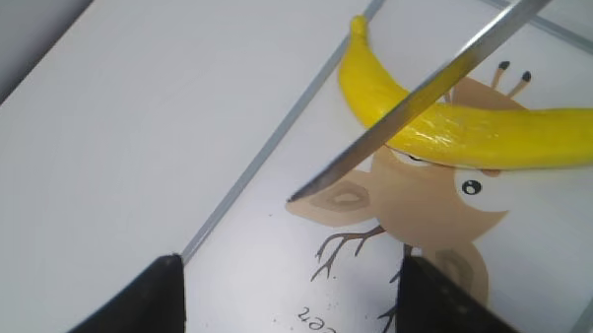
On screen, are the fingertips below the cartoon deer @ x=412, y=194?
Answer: Yes.
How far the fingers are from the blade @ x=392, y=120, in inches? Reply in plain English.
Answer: The blade @ x=392, y=120 sits 7.6 in from the gripper's fingertips.
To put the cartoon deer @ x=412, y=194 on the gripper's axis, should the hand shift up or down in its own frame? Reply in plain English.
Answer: For pointing at the cartoon deer @ x=412, y=194, the required vertical shift in the end effector's frame is down.
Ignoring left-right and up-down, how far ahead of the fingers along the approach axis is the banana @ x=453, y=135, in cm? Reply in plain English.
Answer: The remaining forward travel before the fingers are even with the banana @ x=453, y=135 is 16.7 cm.
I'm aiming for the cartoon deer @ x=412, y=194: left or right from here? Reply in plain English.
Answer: With respect to the fingers, the cartoon deer @ x=412, y=194 is located on the right.
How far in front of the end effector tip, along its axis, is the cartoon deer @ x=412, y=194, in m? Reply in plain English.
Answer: Along the gripper's pointing direction, the cartoon deer @ x=412, y=194 lies ahead of the fingertips by 0.180 m.
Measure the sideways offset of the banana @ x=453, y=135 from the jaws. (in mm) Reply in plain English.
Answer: The arm's lateral step to align the jaws with the banana @ x=453, y=135 is 96 mm right.
